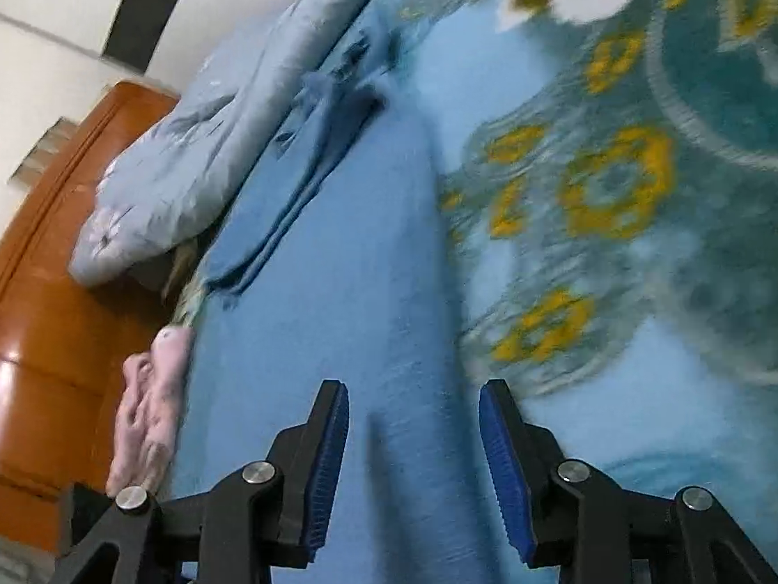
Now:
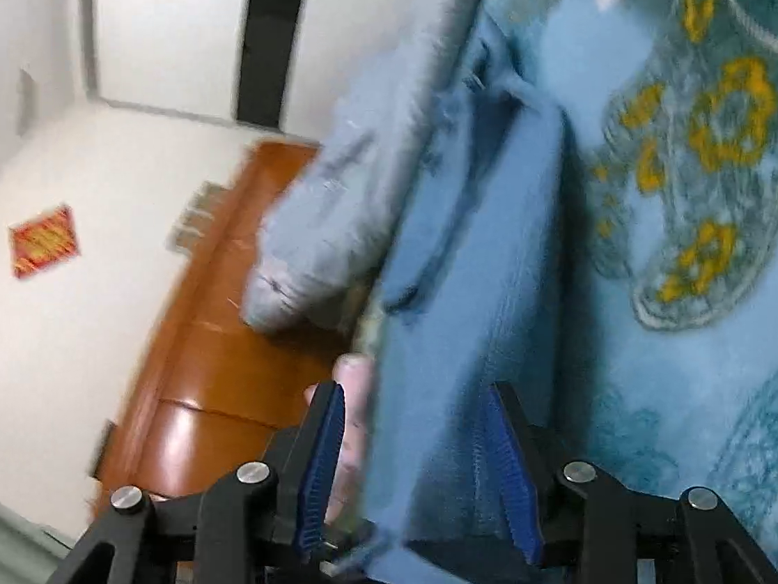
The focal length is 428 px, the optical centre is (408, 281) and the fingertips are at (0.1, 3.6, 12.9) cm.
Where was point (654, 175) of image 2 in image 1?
[508, 222]
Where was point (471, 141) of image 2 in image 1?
[325, 128]
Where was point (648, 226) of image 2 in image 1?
[490, 274]
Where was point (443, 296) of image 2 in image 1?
[265, 286]
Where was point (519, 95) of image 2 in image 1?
[383, 95]
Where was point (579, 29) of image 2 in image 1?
[469, 44]
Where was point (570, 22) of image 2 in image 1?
[460, 33]
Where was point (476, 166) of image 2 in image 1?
[323, 156]
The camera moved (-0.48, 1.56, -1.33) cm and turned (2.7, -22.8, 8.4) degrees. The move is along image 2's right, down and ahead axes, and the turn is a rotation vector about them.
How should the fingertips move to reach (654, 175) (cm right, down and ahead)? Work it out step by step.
Same point in image 1: (508, 222)
Lens distortion: too large to triangulate
Depth ≈ 13.2 cm
Right of the camera ≈ 8.8 cm
Down from the camera ≈ -3.8 cm
From the fingertips = (right, down, depth) − fingertips = (8.8, -3.8, 13.2) − (0.1, 3.6, 12.9) = (8.7, -7.4, 0.3) cm
If I closed now, would that point be between the fingertips? no
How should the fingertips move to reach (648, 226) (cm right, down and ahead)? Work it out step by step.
Same point in image 1: (490, 274)
Lens distortion: too large to triangulate
Depth ≈ 13.3 cm
Right of the camera ≈ 8.5 cm
Down from the camera ≈ -1.9 cm
From the fingertips = (right, down, depth) − fingertips = (8.5, -1.9, 13.3) − (0.1, 3.6, 12.9) = (8.4, -5.5, 0.4) cm
If I closed now, would that point be between the fingertips? no
